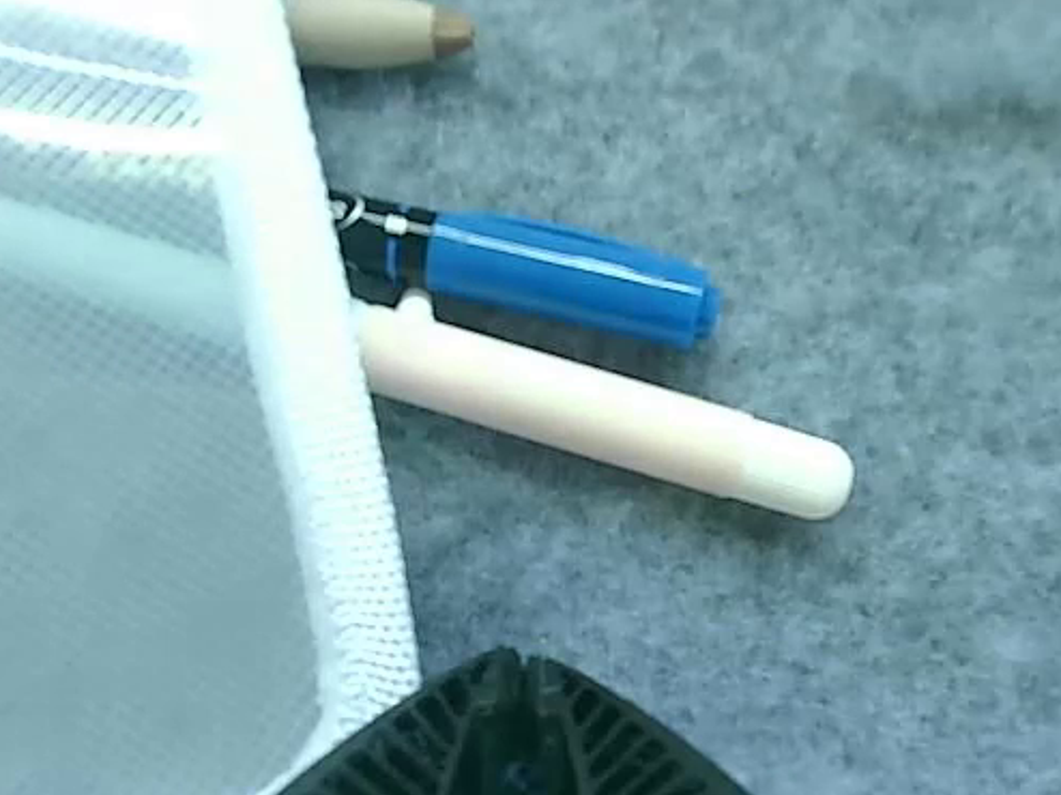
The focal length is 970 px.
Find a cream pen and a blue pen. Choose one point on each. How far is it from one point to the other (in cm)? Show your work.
Cream pen: pixel (608, 420), depth ~ 13.1 cm
Blue pen: pixel (546, 269), depth ~ 13.2 cm
Difference across the image ~ 2.2 cm
Depth difference = 13.2 - 13.1 = 0.1 cm
Distance = sqrt(difference across the image**2 + depth difference**2) = sqrt(2.2**2 + 0.1**2) = 2.2 cm
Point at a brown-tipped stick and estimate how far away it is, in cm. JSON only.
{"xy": [374, 22], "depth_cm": 14.1}
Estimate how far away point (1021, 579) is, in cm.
13.6
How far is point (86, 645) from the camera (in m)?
0.126
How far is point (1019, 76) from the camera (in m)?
0.146
